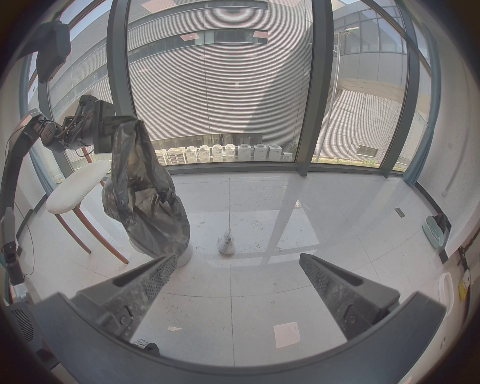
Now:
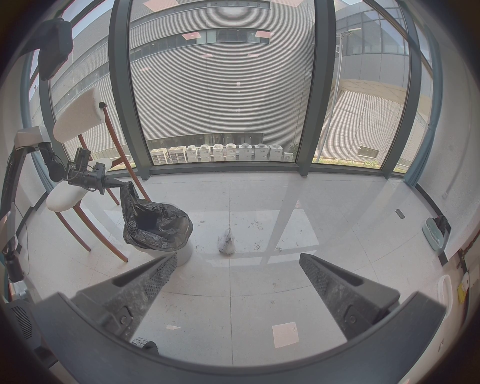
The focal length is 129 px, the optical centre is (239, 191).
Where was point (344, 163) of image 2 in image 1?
[344, 163]
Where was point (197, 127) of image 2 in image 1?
[196, 128]
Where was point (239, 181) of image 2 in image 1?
[239, 182]
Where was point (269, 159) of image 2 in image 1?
[268, 159]
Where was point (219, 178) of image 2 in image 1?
[218, 179]
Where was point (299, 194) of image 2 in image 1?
[298, 194]
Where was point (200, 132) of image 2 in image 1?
[200, 133]
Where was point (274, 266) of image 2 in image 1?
[274, 266]
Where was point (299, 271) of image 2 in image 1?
[299, 271]
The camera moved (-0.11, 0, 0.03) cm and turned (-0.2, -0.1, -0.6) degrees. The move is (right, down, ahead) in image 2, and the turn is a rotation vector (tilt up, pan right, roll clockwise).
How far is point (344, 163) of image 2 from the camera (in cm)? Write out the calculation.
Match in image 1: (344, 163)
Lens distortion: too large to triangulate
Estimated depth ≈ 118.9 cm
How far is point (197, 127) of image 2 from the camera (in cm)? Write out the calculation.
Match in image 1: (196, 128)
Lens distortion: too large to triangulate
Estimated depth ≈ 93.2 cm
